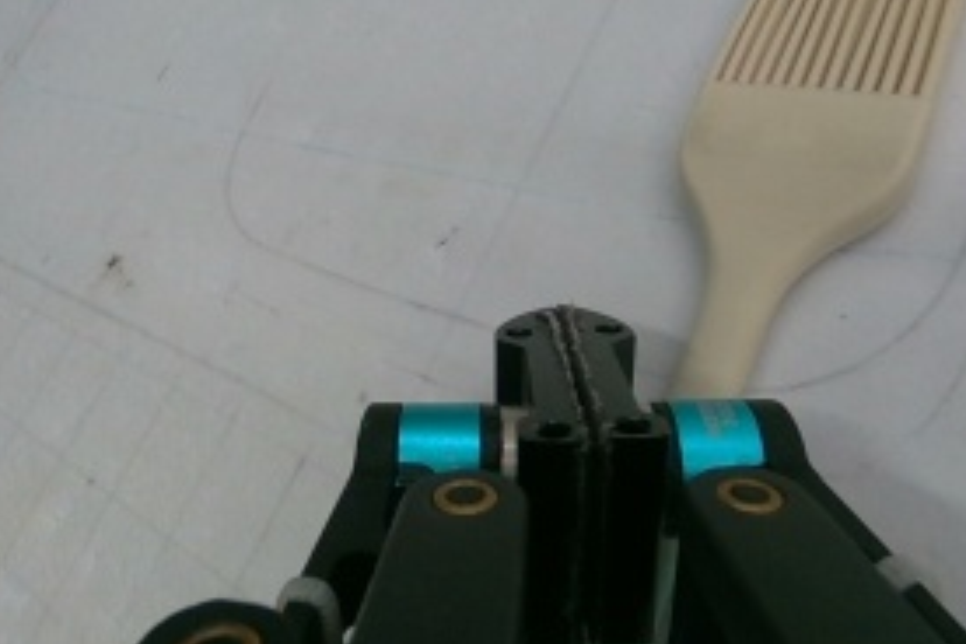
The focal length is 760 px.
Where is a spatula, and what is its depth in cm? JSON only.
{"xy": [810, 113], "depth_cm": 11.1}
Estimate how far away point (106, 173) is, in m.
0.19
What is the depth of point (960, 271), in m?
0.10
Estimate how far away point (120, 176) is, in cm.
18.7
